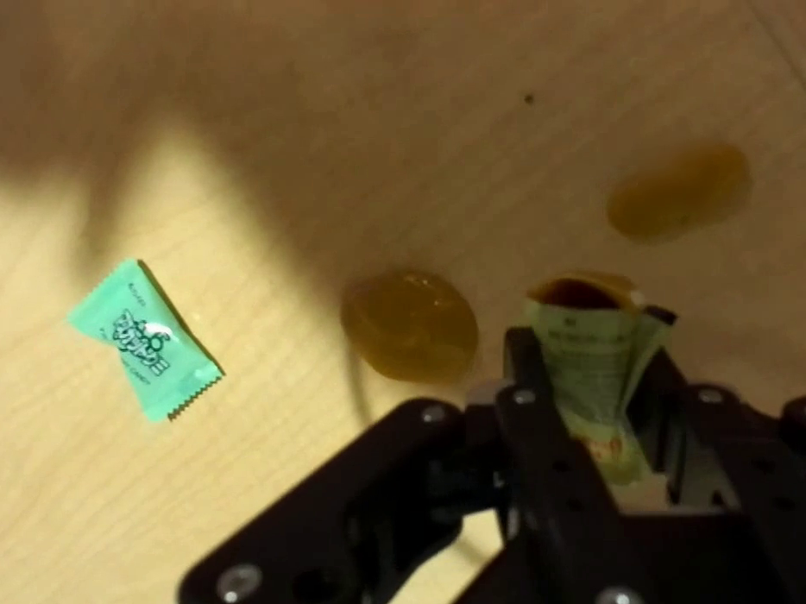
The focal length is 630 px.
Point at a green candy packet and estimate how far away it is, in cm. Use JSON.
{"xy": [146, 342], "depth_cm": 24.0}
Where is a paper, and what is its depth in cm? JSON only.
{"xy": [590, 380], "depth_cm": 15.1}
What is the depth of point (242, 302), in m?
0.237
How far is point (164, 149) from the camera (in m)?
0.236
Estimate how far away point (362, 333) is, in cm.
21.9
